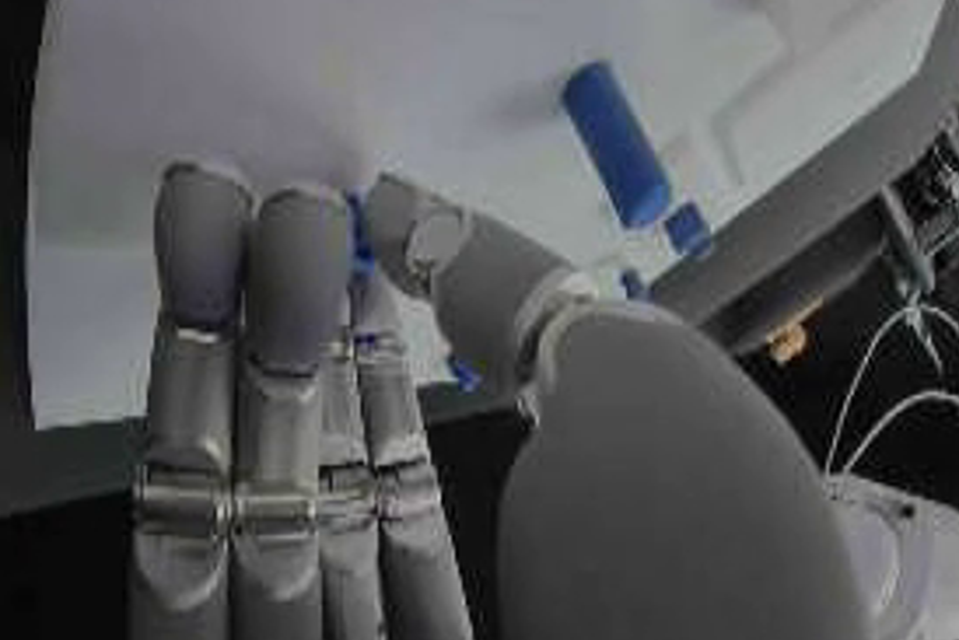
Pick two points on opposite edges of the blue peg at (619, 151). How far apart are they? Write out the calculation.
Physical span ≈ 4.3 cm
Edges: (577, 67), (657, 226)
Span in pixels = √((657 − 577)² + (226 − 67)²) = 178 px
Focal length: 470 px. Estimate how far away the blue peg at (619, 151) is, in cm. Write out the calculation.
Depth = focal length × physical span ÷ span in pixels = 470 × 4.3 ÷ 178 = 11.4 cm
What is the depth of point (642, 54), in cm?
13.1
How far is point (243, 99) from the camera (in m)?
0.084
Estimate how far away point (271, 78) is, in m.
0.083
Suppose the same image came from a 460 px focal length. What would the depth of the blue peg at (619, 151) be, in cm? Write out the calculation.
Depth = focal length × physical span ÷ span in pixels = 460 × 4.3 ÷ 178 = 11.1 cm
